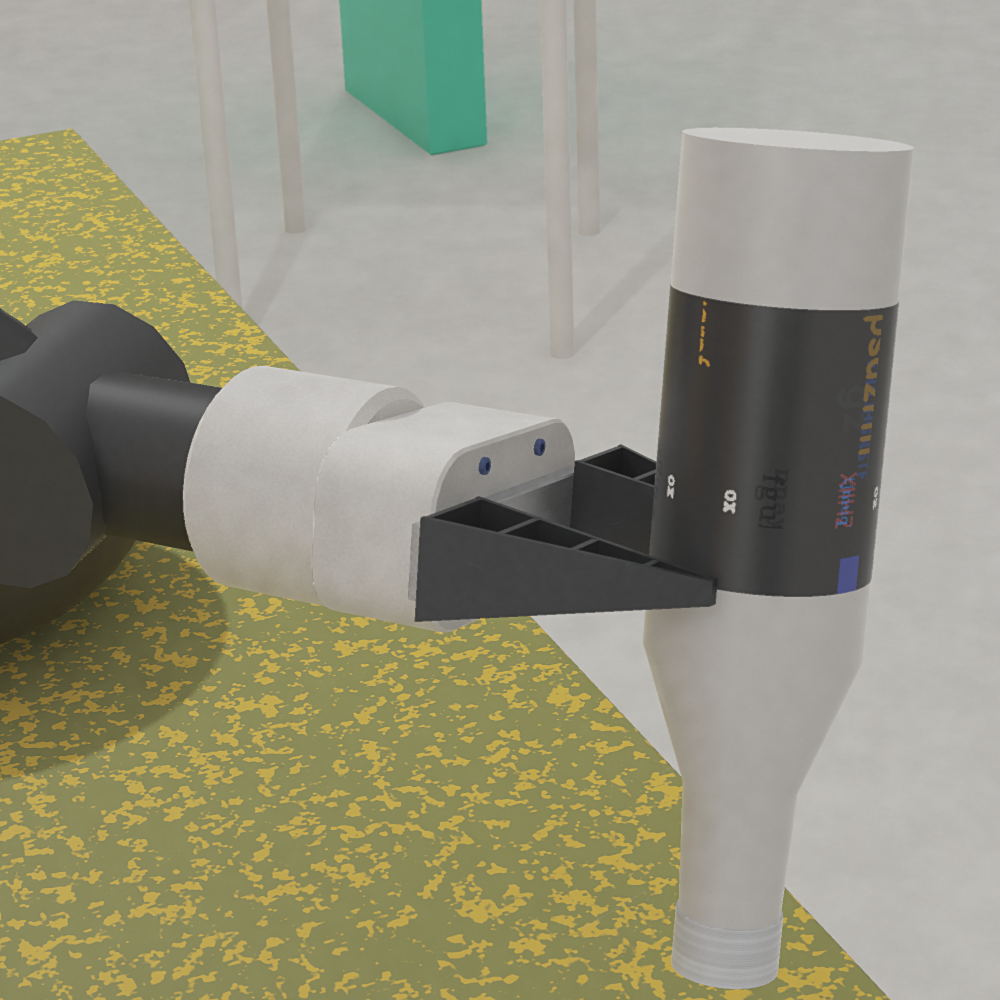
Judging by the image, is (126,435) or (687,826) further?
(126,435)

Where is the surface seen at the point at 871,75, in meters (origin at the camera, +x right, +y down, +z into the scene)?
(0.552, -0.631, 3.654)

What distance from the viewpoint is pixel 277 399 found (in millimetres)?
706

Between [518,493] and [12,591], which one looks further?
[12,591]

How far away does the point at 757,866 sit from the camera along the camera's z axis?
2.193 ft

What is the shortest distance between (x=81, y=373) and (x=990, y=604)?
1.626 m

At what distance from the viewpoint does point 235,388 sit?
0.714 metres

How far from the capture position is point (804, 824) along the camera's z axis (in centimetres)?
196.0

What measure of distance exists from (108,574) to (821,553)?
41.2 cm

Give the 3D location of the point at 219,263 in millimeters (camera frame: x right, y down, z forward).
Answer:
(-317, -267, 2775)

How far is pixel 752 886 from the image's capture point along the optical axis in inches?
26.37

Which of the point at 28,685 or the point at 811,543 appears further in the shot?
the point at 28,685

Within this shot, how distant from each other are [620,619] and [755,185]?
65.16 inches

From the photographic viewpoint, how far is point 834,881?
1.892m

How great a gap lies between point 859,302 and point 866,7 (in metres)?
3.462

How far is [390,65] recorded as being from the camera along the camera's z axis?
346.7 cm

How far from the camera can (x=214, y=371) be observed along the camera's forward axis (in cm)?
121.3

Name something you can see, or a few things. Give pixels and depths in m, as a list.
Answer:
- bottle (767, 499): 0.630 m
